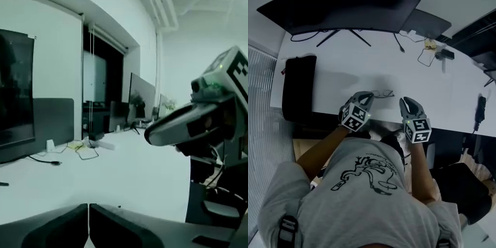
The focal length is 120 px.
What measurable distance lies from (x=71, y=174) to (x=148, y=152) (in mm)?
451

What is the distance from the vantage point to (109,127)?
0.950 metres

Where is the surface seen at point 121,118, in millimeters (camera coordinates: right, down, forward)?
(-23, -52, 1068)

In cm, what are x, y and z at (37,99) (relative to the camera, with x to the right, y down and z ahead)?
(-34.5, -12.2, 39.9)

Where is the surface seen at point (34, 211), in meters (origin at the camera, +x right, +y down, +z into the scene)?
(-0.195, 0.198, 0.164)

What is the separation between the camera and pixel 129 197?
29.2 cm

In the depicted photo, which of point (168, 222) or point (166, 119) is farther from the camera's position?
point (166, 119)

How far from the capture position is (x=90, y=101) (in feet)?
4.062

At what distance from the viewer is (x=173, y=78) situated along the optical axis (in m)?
2.846

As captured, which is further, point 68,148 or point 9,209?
point 68,148

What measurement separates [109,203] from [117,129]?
0.809m

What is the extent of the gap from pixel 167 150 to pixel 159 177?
344 mm

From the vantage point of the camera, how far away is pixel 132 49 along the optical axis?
1.635 metres

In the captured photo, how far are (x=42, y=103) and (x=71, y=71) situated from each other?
505mm

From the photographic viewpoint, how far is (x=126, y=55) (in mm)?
1677

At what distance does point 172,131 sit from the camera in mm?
166

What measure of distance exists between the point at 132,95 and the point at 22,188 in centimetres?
92.6

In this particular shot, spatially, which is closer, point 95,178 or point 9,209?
point 9,209

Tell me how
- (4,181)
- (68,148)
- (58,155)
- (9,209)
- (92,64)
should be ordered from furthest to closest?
(92,64), (68,148), (58,155), (4,181), (9,209)

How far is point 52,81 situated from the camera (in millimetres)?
683

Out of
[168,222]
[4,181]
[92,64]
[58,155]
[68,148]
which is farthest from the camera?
[92,64]

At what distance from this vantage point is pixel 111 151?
1.962ft

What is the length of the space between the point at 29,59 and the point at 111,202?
49.8 cm
